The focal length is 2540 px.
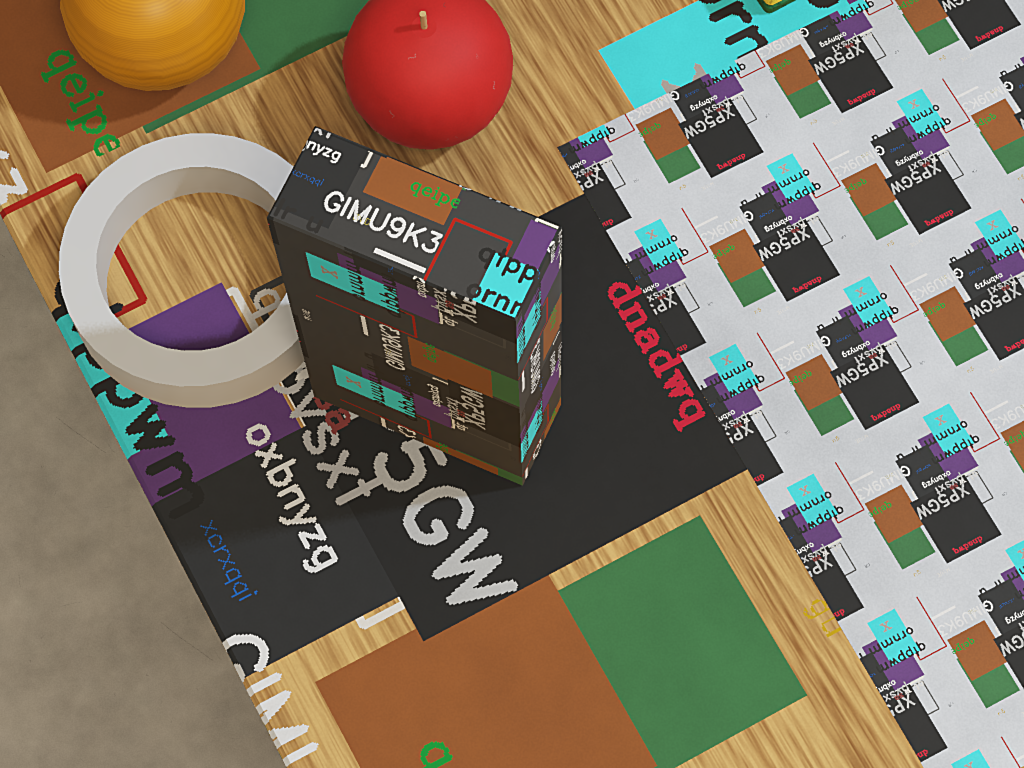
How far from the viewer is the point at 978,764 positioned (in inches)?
36.13

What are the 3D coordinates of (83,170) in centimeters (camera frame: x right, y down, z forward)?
(-17.0, -8.5, 100.4)

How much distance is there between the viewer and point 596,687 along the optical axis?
930 millimetres

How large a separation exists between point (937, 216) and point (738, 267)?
0.081 meters

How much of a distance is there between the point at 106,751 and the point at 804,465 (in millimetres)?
1042

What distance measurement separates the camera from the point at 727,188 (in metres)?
0.997

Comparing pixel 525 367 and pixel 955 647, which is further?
pixel 955 647

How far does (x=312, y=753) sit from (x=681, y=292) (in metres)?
0.227

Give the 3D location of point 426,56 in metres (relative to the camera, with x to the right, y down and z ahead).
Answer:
(-0.032, -0.123, 0.953)

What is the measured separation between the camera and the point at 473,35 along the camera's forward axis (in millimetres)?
959

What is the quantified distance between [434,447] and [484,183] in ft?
0.366

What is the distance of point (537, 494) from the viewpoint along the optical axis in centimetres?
95.5

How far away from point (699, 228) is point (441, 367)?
16.5 centimetres

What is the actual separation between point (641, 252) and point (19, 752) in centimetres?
104.1

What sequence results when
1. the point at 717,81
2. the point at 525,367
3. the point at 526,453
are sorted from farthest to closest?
1. the point at 717,81
2. the point at 526,453
3. the point at 525,367

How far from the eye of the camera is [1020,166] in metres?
0.998

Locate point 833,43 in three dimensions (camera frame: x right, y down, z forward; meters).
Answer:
(0.129, -0.137, 1.018)

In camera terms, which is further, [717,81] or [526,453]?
[717,81]

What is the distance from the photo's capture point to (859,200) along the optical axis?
994 millimetres

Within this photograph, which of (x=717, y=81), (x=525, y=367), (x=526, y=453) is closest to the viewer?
(x=525, y=367)

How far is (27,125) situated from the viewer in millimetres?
1011

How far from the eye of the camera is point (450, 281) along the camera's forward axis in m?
0.800
